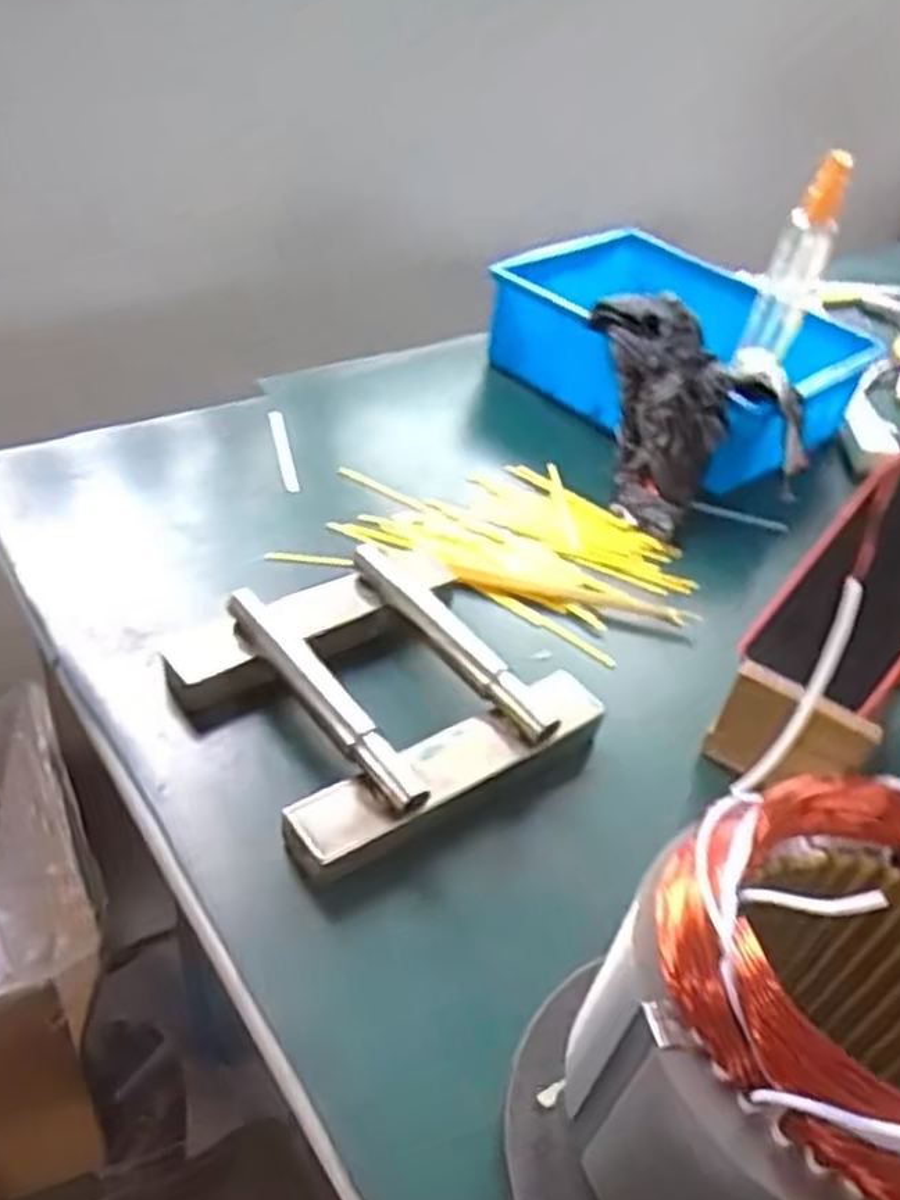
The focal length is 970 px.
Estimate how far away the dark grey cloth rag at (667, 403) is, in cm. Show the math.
Opposite edges: (636, 295), (670, 543)
True size ≈ 19.1 cm
Size in pixels = √((670 - 636)² + (543 - 295)²) = 250 px
Depth = focal length · true size / size in pixels = 970 · 19.1 / 250 = 74.1 cm
